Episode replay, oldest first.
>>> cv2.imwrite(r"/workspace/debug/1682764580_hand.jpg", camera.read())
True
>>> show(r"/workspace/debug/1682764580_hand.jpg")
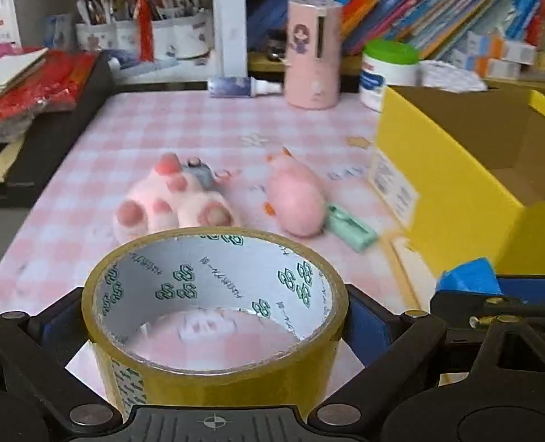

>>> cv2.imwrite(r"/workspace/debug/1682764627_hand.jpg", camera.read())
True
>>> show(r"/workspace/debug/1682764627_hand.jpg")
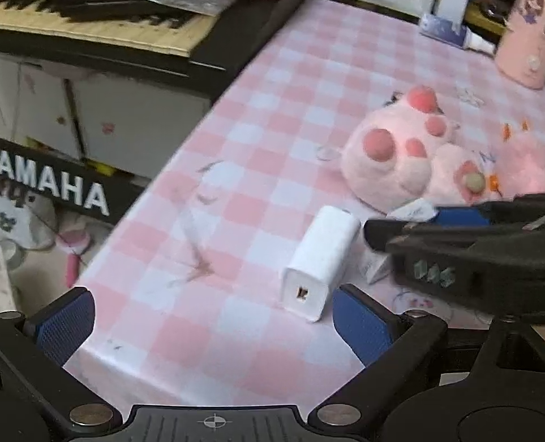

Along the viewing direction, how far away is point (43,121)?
107.0 centimetres
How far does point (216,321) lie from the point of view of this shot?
23.4 centimetres
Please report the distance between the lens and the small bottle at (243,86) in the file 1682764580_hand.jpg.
64.8 centimetres
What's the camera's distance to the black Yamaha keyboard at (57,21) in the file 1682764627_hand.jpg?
43.5 centimetres
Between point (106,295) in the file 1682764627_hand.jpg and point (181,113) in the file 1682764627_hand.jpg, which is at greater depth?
Point (181,113) in the file 1682764627_hand.jpg
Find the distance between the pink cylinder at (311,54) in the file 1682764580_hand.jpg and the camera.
58.2 centimetres
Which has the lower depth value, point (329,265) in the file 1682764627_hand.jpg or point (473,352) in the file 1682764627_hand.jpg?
Point (473,352) in the file 1682764627_hand.jpg
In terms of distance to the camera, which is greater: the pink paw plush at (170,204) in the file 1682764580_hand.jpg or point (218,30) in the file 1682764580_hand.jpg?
Point (218,30) in the file 1682764580_hand.jpg
